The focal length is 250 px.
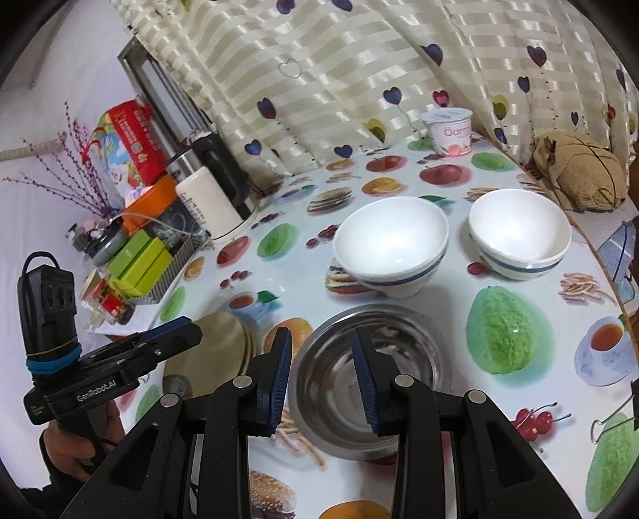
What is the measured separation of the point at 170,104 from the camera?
596 mm

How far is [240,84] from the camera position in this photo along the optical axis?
1.508ft

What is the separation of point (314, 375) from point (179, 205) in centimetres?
67.9

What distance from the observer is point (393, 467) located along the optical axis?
137 mm

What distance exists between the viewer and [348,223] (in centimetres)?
25.2

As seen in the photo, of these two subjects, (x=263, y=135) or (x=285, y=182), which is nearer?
(x=263, y=135)

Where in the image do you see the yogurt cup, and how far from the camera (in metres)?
(449,130), 0.363 metres

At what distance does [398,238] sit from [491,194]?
11.8 centimetres

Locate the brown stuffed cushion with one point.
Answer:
[579, 172]

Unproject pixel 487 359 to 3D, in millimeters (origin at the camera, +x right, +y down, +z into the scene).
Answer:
(142, 74, 162)

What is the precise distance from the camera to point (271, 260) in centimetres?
40.2

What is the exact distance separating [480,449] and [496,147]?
566 millimetres

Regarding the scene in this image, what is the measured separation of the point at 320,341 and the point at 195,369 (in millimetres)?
184

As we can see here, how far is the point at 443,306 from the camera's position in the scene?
21.7cm

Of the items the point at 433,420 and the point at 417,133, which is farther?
the point at 417,133

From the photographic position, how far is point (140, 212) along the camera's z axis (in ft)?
1.827

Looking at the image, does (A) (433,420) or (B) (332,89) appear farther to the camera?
(B) (332,89)

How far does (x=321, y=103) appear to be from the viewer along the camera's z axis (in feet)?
1.545

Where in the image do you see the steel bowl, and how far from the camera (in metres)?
(334,386), 0.201 metres

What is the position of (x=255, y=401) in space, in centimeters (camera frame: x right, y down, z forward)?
(-2.1, 4.3, 7.1)
